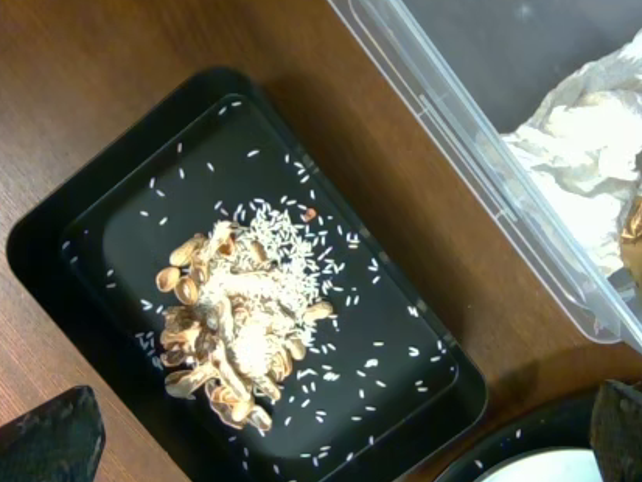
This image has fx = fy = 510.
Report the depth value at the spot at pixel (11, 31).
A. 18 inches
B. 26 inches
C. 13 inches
C.
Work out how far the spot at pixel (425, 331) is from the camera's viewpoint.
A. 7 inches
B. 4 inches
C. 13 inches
C.
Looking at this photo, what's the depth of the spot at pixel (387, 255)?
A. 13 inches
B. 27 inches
A.
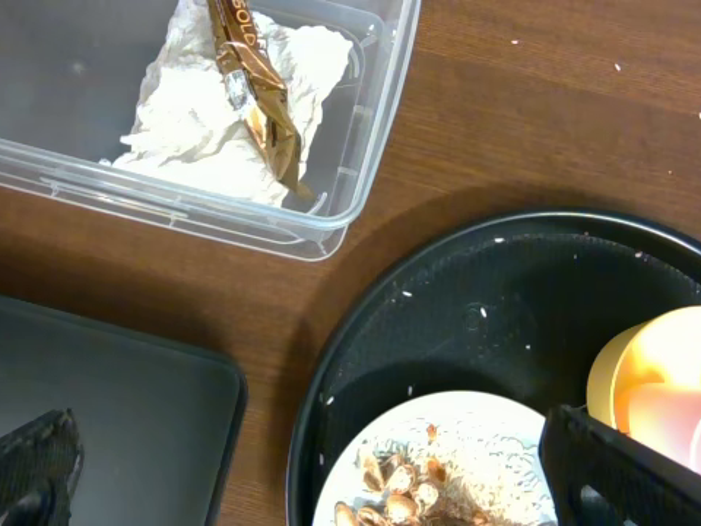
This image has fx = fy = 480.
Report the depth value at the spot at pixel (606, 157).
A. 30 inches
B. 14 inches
B.
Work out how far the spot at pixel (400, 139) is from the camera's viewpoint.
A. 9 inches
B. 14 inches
B.
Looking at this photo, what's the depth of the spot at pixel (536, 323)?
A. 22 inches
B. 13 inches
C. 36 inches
B.
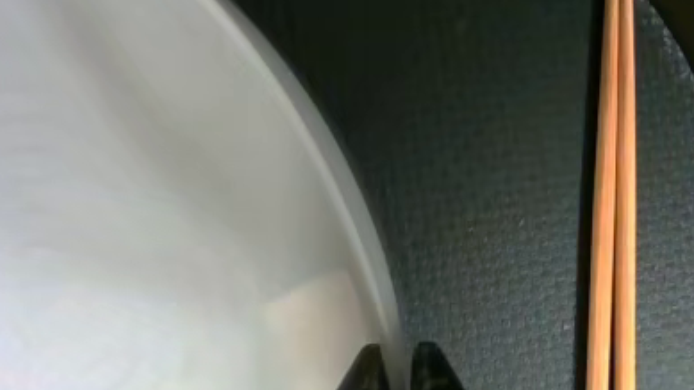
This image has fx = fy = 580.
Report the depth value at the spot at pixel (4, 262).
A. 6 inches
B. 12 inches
A.
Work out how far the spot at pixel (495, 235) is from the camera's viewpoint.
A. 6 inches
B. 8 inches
B.
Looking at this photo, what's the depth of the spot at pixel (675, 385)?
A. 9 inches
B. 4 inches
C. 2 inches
A.
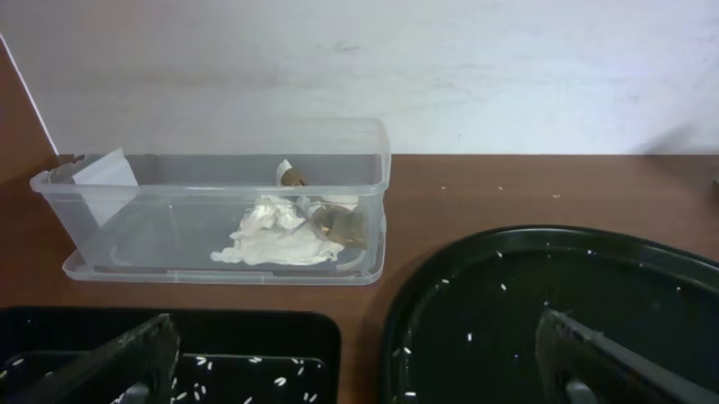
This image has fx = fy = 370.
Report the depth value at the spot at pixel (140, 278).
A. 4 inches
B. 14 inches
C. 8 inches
B.
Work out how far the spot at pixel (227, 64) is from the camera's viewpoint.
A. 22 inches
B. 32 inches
A.
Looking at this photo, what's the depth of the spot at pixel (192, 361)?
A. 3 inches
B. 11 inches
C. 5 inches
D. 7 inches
B.
